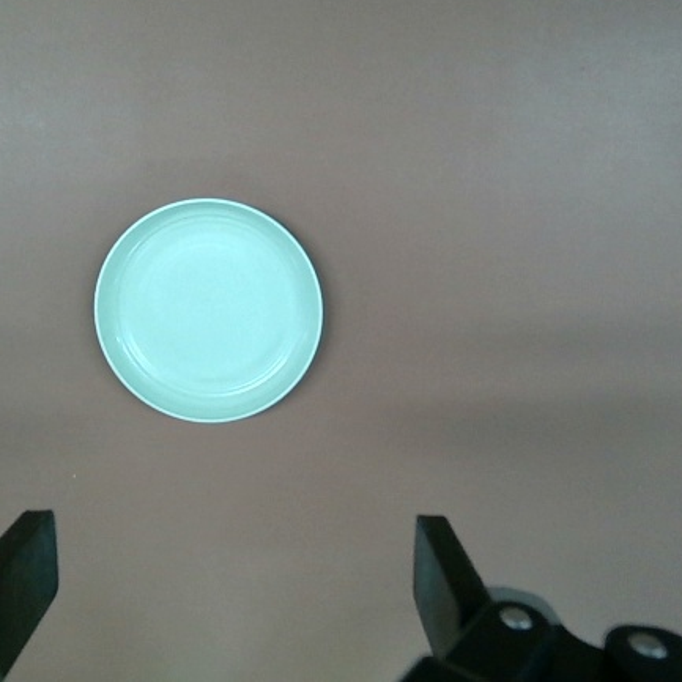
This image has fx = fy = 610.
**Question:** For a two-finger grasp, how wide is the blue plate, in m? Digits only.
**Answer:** 0.199

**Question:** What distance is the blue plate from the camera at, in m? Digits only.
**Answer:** 0.549

